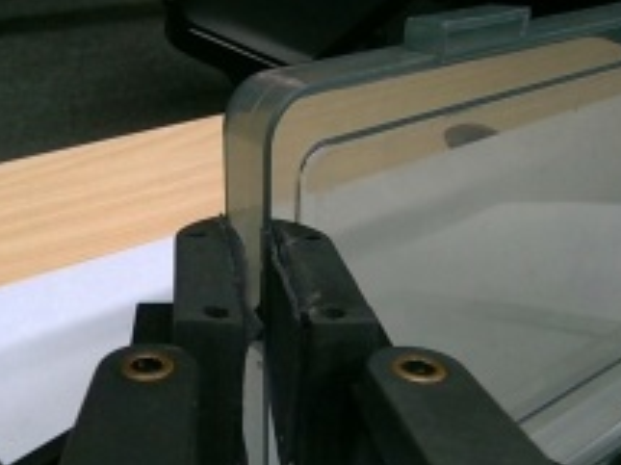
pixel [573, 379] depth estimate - 0.224m
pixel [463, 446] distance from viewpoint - 0.062m
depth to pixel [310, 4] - 0.940m
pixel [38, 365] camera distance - 0.218m
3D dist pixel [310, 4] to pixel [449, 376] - 0.934m
